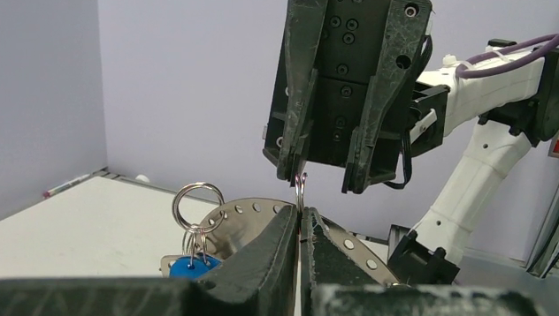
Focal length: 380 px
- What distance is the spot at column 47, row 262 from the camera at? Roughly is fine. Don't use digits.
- sixty-four centimetres
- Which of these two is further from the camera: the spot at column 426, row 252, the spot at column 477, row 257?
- the spot at column 477, row 257
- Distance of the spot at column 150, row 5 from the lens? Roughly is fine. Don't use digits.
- eighty-seven centimetres
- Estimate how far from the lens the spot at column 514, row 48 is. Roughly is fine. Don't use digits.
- forty-four centimetres
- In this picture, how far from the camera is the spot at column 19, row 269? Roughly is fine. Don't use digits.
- sixty-two centimetres
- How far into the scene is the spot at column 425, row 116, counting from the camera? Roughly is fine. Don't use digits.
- thirty-three centimetres
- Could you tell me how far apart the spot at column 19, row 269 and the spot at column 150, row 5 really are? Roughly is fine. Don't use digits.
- fifty-seven centimetres
